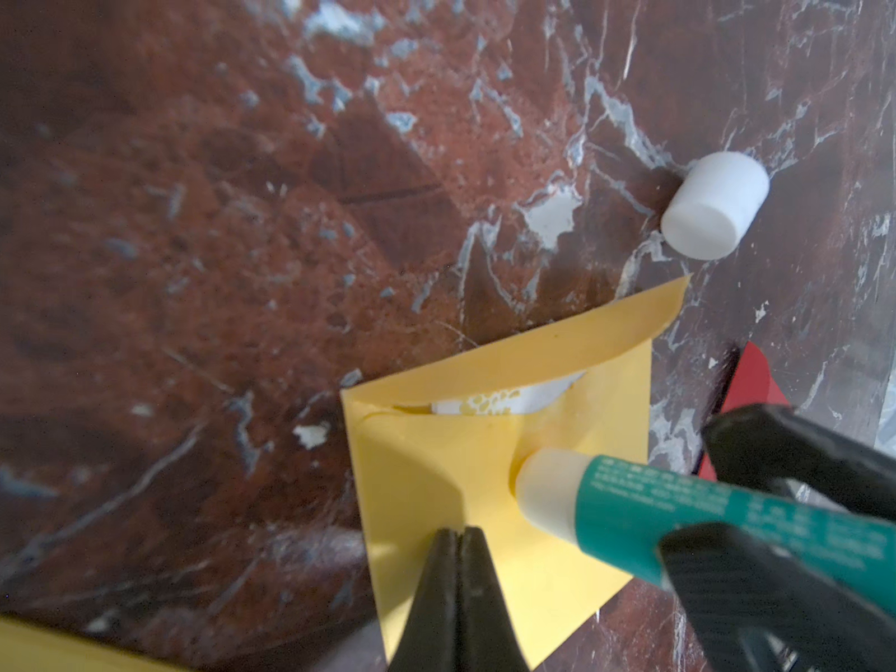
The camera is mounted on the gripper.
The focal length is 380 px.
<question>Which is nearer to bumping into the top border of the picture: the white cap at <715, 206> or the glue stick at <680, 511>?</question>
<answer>the white cap</answer>
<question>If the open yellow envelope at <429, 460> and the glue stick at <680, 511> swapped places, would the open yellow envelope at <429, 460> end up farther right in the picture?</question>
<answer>yes</answer>
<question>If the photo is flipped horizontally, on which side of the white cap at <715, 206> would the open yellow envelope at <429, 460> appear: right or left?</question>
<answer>right</answer>
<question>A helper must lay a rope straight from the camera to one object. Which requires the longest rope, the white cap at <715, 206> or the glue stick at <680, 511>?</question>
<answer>the white cap</answer>
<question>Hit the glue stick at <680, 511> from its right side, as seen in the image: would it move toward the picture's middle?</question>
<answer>yes</answer>
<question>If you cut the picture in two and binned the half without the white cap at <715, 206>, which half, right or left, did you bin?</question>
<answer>left</answer>
